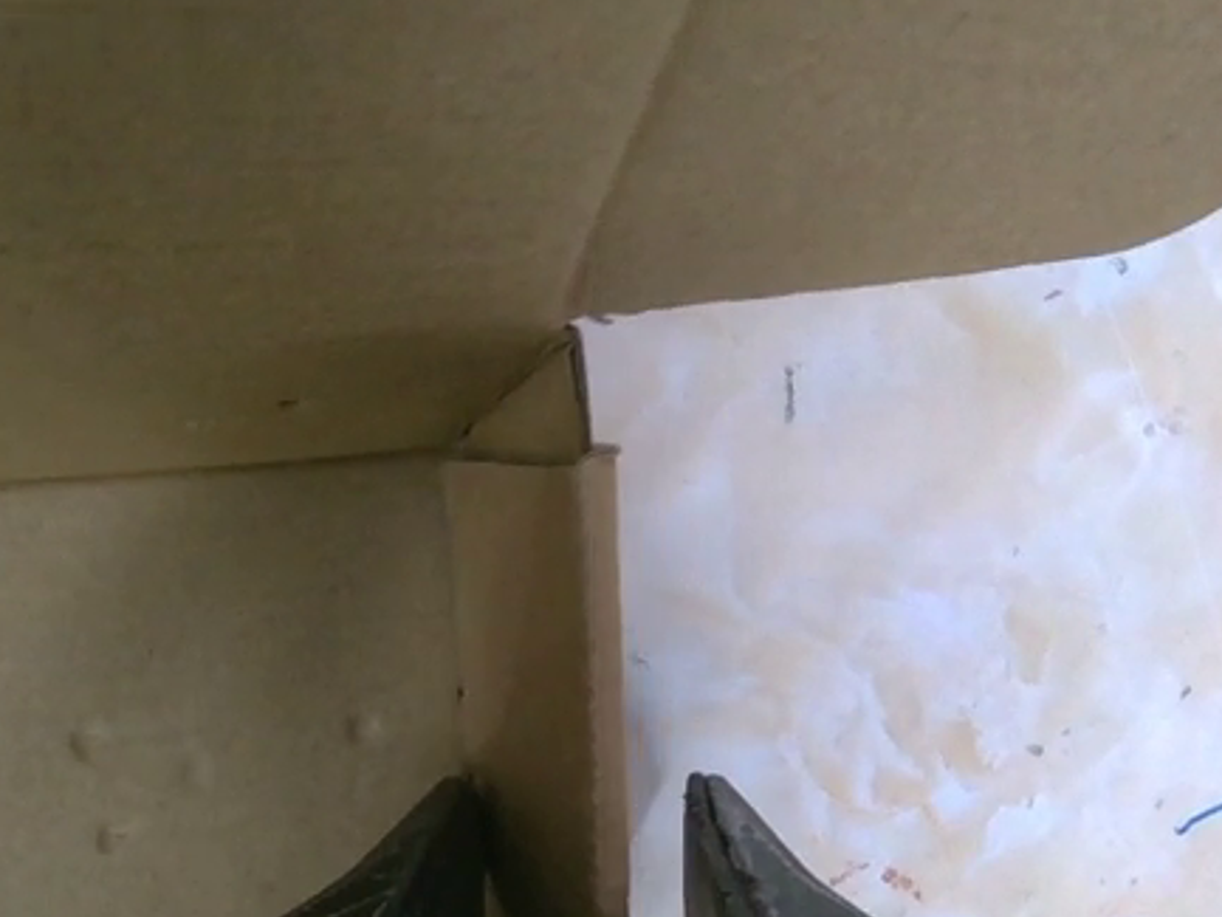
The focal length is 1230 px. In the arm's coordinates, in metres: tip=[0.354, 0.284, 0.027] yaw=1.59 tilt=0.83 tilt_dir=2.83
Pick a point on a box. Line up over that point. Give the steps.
Box: at (21, 478)
Spot straight below the gripper: (564, 789)
Error right in the picture ≈ -0.061 m
Error up in the picture ≈ 0.038 m
Picture right, in the arm's axes = (cos(yaw), sin(yaw)) = (cos(1.59), sin(1.59)) = (-0.019, 1.000)
Picture up, in the arm's axes = (-sin(yaw), cos(yaw)) = (-1.000, -0.019)
Move = error right × picture right + error up × picture up = -0.061 × (-0.019, 1.000) + 0.038 × (-1.000, -0.019) = (-0.037, -0.062) m
Goal = tip + move = (0.354, 0.284) + (-0.037, -0.062) = (0.317, 0.222) m
Length of the move = √((-0.037)² + (-0.062)²) = 0.072 m
Lined up before moving (within 0.02 m)? 0.072 ≥ 0.02, so no
